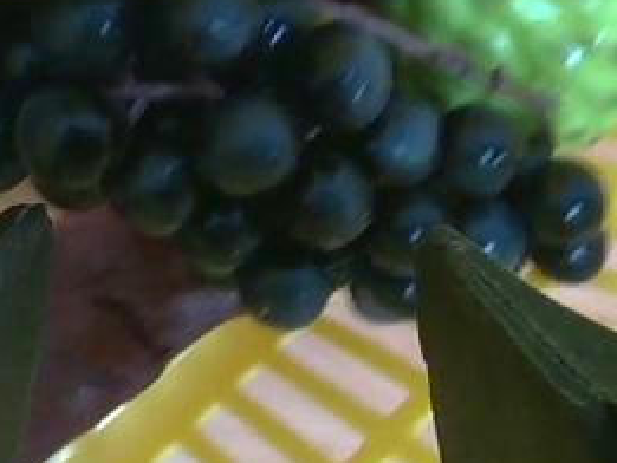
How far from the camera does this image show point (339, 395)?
0.22 m

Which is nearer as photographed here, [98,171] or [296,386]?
[98,171]

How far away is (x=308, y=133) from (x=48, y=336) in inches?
2.86

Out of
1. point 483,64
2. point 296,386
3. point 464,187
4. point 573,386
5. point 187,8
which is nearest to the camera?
point 573,386

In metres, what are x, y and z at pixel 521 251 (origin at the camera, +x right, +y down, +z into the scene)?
(0.043, 0.004, 0.195)

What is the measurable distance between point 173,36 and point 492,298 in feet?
0.22

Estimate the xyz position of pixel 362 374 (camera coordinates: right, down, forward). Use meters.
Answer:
(0.012, 0.032, 0.220)

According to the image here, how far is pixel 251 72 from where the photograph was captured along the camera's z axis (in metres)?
0.16

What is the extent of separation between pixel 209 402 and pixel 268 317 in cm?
5.2

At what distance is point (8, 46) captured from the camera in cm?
15.4

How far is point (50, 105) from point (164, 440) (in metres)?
0.11

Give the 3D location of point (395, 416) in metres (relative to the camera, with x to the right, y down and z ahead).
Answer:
(0.018, 0.039, 0.206)

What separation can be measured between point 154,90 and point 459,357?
68 mm

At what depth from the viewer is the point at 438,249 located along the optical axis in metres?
0.14

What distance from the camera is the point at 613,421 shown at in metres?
0.08

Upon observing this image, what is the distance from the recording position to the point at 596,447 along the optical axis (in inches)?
3.14

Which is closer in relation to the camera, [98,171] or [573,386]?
[573,386]

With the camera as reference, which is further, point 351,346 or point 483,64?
point 351,346

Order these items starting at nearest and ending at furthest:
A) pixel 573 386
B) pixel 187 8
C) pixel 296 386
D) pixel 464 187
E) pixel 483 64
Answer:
pixel 573 386, pixel 187 8, pixel 464 187, pixel 483 64, pixel 296 386

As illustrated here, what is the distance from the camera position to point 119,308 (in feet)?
0.65

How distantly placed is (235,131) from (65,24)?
0.03 meters

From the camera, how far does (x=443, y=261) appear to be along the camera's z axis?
0.14 metres

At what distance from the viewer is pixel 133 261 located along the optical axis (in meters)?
0.20
